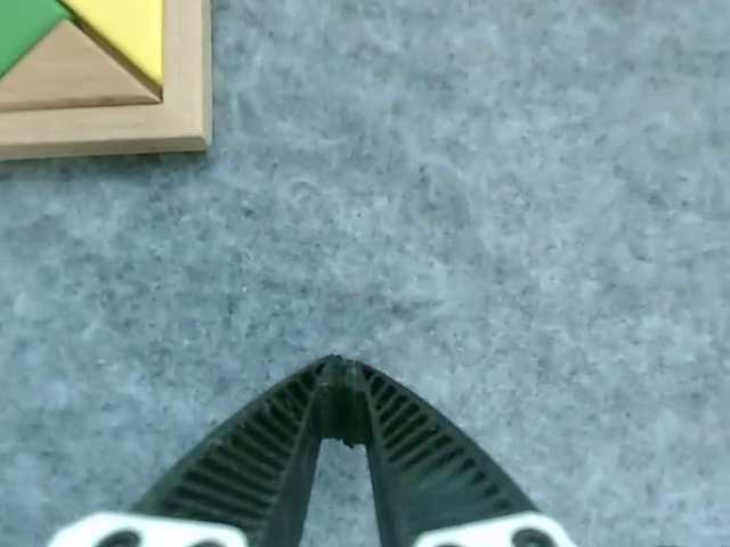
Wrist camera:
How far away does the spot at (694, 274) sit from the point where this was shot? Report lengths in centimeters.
about 14.6 centimeters
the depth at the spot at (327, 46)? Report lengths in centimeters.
about 14.9 centimeters
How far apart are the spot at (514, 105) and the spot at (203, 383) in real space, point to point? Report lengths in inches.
about 4.6 inches
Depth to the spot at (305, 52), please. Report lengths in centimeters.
about 14.8 centimeters
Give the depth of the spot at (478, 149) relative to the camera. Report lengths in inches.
about 5.8 inches
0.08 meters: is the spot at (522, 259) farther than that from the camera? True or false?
true
